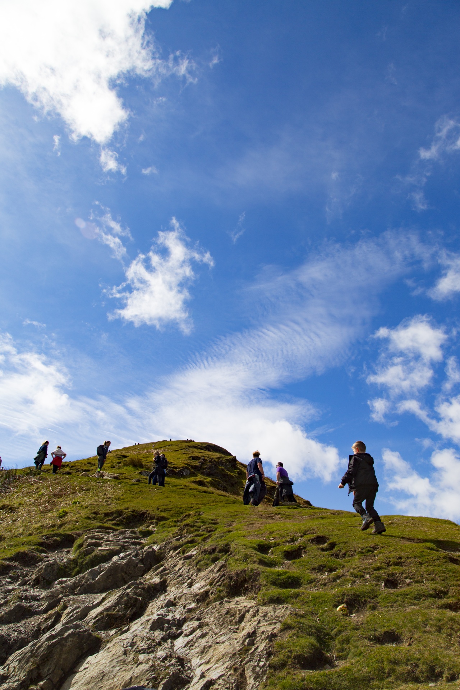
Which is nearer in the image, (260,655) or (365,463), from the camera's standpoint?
(260,655)

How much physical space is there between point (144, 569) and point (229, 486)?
26.8 m

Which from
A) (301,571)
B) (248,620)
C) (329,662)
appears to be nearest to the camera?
(329,662)

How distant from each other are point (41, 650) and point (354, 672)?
792 cm

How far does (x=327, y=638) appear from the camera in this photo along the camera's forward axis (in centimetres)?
847

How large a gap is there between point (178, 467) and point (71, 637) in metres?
28.0

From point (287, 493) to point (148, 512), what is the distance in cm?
893

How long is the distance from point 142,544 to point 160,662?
7.95 meters

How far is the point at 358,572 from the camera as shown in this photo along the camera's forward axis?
10.7m

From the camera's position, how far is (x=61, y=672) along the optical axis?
1006 centimetres

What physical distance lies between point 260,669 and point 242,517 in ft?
35.0

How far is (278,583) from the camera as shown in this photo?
35.2 feet

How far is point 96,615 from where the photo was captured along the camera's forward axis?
1173cm

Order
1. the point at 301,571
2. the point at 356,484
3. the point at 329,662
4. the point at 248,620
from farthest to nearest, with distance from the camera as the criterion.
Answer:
the point at 356,484, the point at 301,571, the point at 248,620, the point at 329,662

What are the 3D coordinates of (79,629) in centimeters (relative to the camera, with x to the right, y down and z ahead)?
(-395, 750, 1088)

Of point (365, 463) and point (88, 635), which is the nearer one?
point (88, 635)

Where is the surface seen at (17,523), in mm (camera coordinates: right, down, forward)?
(-10099, 8491, 19641)

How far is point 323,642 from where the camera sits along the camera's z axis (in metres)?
8.38

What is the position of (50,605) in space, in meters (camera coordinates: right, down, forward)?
(-5.61, 8.15, 12.91)

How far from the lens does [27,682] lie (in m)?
9.94

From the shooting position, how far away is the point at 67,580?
46.3 feet

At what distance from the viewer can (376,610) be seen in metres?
9.07

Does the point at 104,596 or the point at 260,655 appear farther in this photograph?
the point at 104,596
